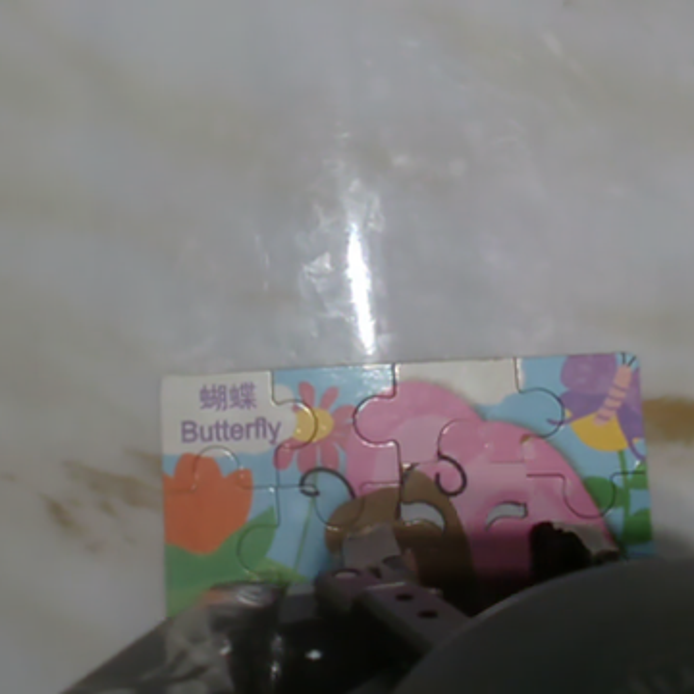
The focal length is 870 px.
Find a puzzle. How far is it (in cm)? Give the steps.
Pixel: (463, 452)
Edges: (164, 495), (644, 460)
Size in the image = √((644 − 164)² + (495 − 460)²) = 481 px
Real size ≈ 12.0 cm
Depth = focal length × real size / size in the image = 870 × 12.0 / 481 = 21.7 cm
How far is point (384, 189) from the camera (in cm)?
22.7
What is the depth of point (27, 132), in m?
0.233
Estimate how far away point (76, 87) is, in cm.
23.3
